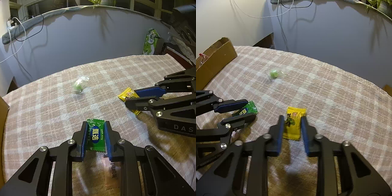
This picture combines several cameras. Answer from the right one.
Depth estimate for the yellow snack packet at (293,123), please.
Approximately 11.6 centimetres.

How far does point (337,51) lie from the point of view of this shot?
Approximately 50.2 centimetres.

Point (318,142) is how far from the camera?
Approximately 7.3 centimetres.

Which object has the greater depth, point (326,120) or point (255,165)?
Point (326,120).

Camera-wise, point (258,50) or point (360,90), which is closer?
Point (360,90).

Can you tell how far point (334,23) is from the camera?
Approximately 35.5 centimetres.

